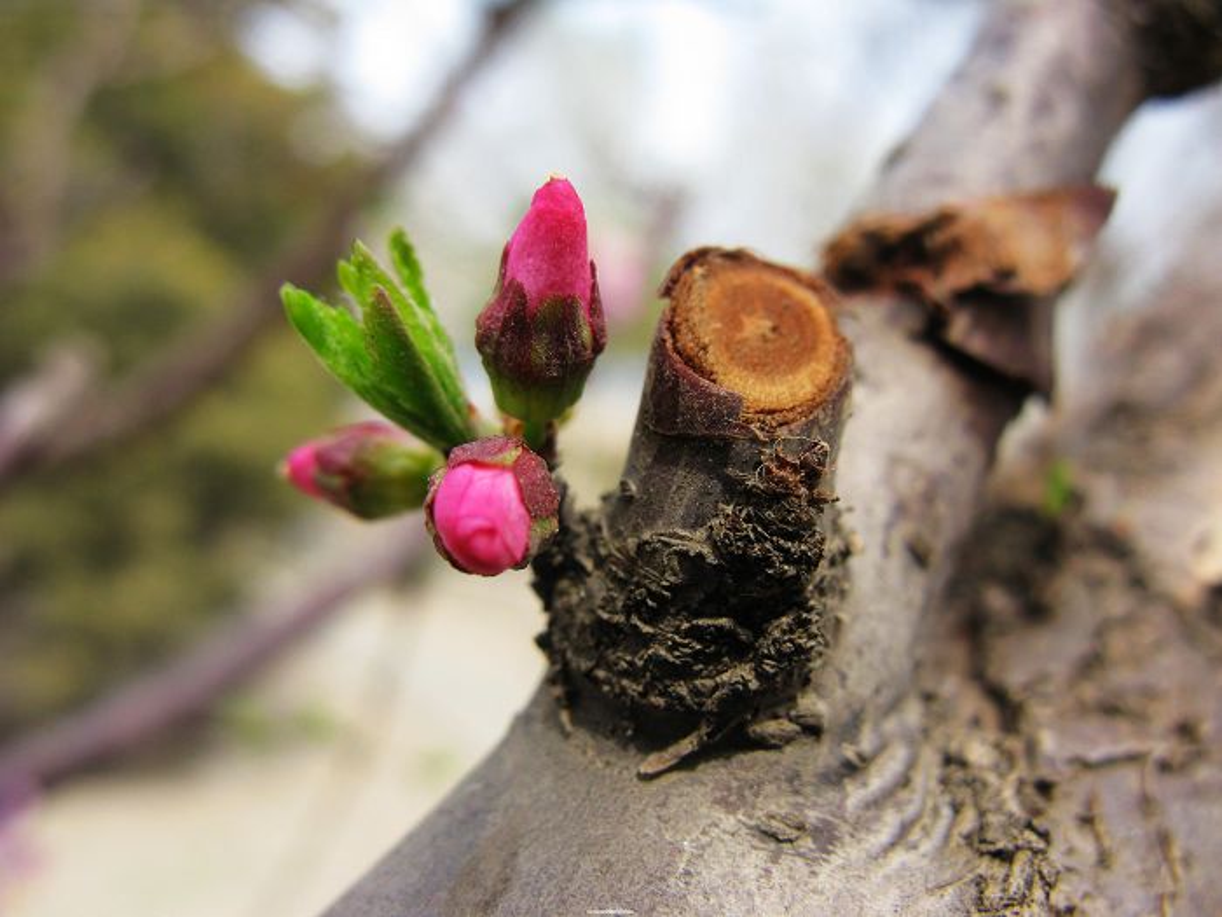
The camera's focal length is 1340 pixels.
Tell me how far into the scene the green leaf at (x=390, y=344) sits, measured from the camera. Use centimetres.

The camera is 8.4 cm from the green leaf at (x=390, y=344).

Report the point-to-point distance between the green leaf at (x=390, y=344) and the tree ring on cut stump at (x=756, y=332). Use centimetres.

About 2.3 cm.

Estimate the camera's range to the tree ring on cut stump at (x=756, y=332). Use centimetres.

Its depth is about 8.0 cm.

